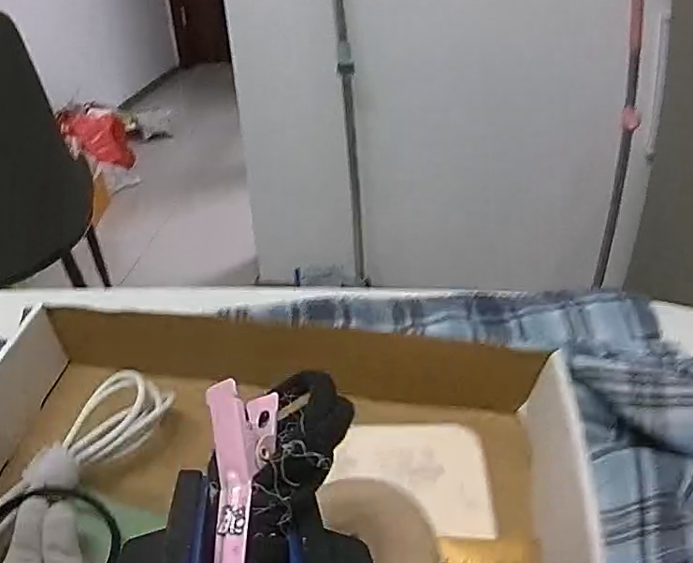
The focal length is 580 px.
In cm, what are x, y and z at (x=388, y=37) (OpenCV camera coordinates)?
(10.3, -50.4, 112.1)

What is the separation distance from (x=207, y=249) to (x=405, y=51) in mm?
977

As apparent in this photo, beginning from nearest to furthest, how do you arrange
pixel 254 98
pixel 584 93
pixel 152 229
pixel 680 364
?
pixel 680 364, pixel 584 93, pixel 254 98, pixel 152 229

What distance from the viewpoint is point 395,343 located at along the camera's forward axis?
24.0 cm

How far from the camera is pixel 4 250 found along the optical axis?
0.925 m

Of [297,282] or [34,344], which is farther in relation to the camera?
[297,282]

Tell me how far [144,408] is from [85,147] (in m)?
2.168

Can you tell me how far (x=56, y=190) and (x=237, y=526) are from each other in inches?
41.30

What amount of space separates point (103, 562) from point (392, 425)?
13.2 cm

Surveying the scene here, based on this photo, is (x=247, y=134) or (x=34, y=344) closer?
(x=34, y=344)

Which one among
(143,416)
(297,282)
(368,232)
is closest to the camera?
(143,416)

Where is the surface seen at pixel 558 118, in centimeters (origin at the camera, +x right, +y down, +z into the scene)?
(46.9, -35.6, 115.9)

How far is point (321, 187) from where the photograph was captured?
133.1 centimetres

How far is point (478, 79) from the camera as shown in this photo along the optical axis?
1.142 metres

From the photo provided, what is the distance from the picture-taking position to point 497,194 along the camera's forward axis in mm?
1278

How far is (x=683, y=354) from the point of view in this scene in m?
0.290

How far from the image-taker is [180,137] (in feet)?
8.749

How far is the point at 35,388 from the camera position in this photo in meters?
0.238

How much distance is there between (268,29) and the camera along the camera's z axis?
1.138 metres

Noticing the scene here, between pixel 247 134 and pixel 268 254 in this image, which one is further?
pixel 268 254

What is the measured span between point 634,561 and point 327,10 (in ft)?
3.734

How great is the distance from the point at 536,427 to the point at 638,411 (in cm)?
5.2

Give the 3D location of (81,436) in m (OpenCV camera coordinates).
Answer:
(-0.108, 0.063, 0.213)
